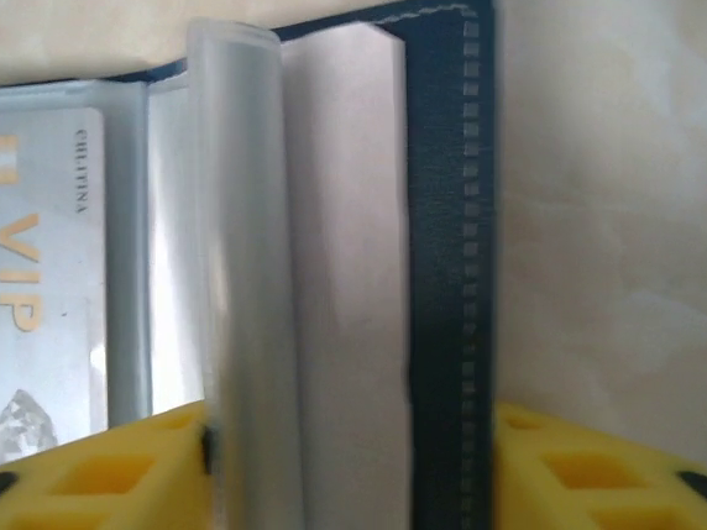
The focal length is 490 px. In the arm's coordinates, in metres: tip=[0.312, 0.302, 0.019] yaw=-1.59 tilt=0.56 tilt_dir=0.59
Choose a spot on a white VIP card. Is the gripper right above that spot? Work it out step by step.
White VIP card: at (24, 295)
Spot straight below the gripper: (355, 414)
Error right in the picture ≈ -0.079 m
Error up in the picture ≈ 0.021 m
Picture right, in the arm's axes = (cos(yaw), sin(yaw)) = (cos(-1.59), sin(-1.59)) = (-0.019, -1.000)
Picture up, in the arm's axes = (-sin(yaw), cos(yaw)) = (1.000, -0.019)
Move = error right × picture right + error up × picture up = -0.079 × (-0.019, -1.000) + 0.021 × (1.000, -0.019) = (0.023, 0.079) m
Target = tip + move = (0.312, 0.302) + (0.023, 0.079) = (0.335, 0.381) m
Length of the move = √(0.023² + 0.079²) = 0.082 m
Lined up (within 0.02 m)? 0.082 ≥ 0.02, so no
